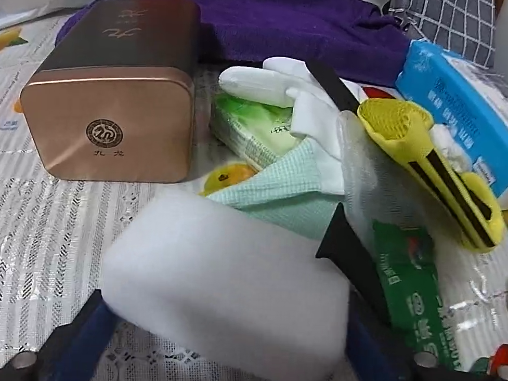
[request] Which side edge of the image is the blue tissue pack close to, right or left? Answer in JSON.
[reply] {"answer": "right"}
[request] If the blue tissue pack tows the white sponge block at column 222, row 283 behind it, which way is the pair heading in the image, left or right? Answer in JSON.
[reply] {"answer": "right"}
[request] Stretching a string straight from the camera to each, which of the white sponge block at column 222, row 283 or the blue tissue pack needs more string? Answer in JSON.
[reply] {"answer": "the blue tissue pack"}
